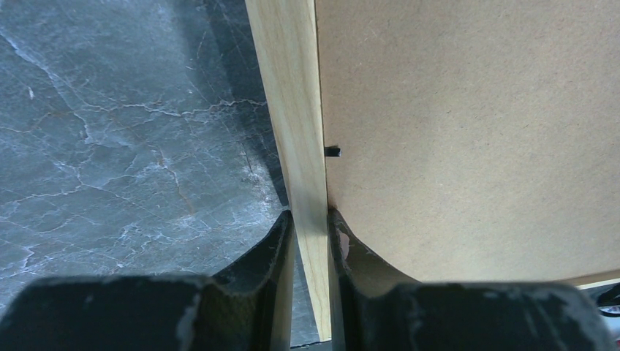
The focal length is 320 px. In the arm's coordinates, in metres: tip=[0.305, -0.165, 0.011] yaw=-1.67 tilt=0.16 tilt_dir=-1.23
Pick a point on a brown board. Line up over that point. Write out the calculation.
Brown board: at (470, 85)
Going straight down, the gripper lands at: (310, 216)
Gap right in the picture ≈ 0.058 m
Gap up in the picture ≈ 0.063 m
Picture right, in the arm's axes = (cos(yaw), sin(yaw)) = (cos(-1.67), sin(-1.67)) = (-0.099, -0.995)
Picture up, in the arm's axes = (-sin(yaw), cos(yaw)) = (0.995, -0.099)
Move = gap right × picture right + gap up × picture up = 0.058 × (-0.099, -0.995) + 0.063 × (0.995, -0.099) = (0.057, -0.064) m
New position = tip + move = (0.305, -0.165) + (0.057, -0.064) = (0.362, -0.229) m
Distance to move = √(0.057² + (-0.064)²) = 0.086 m
Lined up already (within 0.02 m)? 0.086 ≥ 0.02, so no
